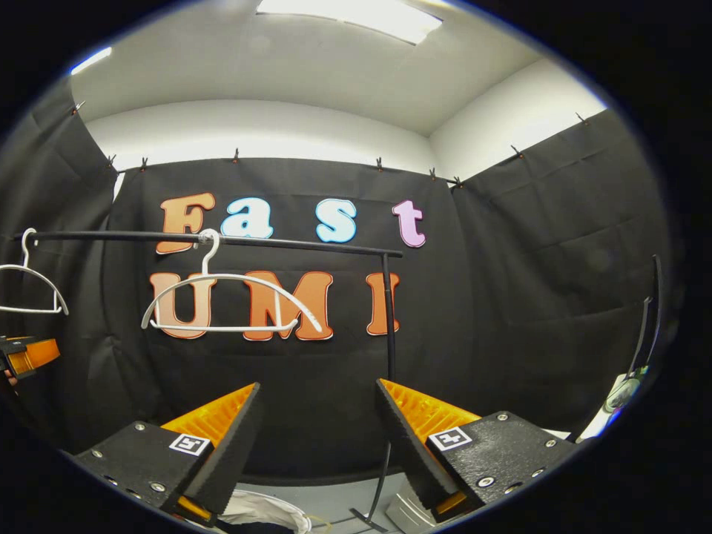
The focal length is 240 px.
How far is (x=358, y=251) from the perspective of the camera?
1.785 feet

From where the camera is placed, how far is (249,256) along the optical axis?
3.136ft

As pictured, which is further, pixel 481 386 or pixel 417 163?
pixel 417 163

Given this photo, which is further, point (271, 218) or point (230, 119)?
point (230, 119)

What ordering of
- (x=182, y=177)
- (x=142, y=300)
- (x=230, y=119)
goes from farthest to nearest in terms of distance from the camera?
1. (x=230, y=119)
2. (x=182, y=177)
3. (x=142, y=300)

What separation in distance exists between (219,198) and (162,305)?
633 millimetres

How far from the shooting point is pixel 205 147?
136.1 cm

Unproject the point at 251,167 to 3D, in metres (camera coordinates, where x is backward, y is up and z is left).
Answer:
(-1.039, 0.598, 0.519)

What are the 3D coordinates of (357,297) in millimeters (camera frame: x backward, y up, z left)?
(-1050, -155, -11)

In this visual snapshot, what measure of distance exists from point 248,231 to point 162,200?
52.4cm

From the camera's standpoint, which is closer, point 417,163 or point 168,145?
point 168,145

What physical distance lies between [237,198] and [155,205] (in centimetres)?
45.0

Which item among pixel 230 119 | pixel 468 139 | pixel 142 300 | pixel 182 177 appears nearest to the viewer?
pixel 142 300

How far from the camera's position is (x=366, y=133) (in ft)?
6.961

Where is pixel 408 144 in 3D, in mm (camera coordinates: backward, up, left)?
(-2285, 1540, -648)

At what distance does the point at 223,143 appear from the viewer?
146.0cm

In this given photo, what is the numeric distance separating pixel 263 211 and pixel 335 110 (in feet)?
6.625

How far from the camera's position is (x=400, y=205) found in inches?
48.56

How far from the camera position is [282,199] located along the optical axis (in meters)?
1.051

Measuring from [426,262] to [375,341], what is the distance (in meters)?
0.523

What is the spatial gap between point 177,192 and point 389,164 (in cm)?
124.0

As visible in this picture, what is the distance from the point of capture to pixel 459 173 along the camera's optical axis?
6.904 ft

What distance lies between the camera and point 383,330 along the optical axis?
1.044m
